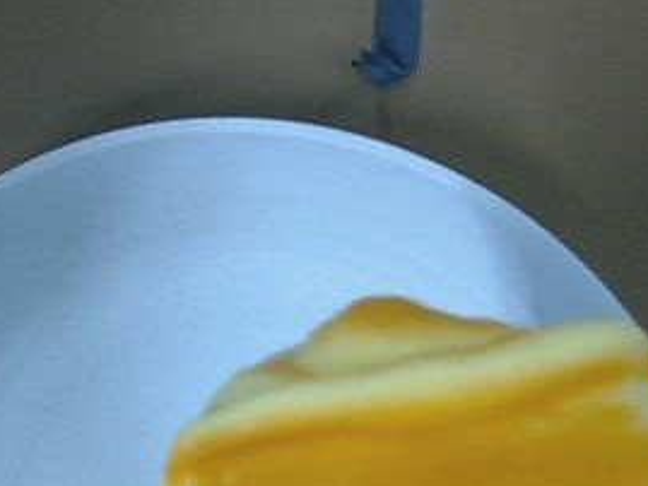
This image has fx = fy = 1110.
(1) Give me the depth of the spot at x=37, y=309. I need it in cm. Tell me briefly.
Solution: About 24.7cm from the camera.
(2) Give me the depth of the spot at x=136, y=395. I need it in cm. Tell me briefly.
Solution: About 25.1cm from the camera.
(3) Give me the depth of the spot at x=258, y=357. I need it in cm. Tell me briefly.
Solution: About 24.6cm from the camera.
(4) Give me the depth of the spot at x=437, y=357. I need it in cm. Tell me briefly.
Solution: About 12.3cm from the camera.
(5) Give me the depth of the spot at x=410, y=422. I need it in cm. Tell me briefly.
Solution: About 11.9cm from the camera.
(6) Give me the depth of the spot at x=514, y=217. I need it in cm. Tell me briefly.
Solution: About 21.6cm from the camera.
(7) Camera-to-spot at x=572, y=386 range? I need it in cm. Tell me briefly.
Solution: Its depth is about 11.7cm.
